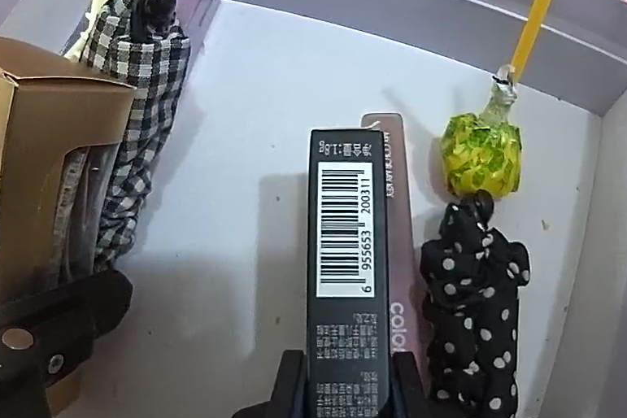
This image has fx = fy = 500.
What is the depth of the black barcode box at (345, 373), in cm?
10.0
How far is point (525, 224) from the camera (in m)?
0.154
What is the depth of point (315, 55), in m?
0.172
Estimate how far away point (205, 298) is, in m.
0.147
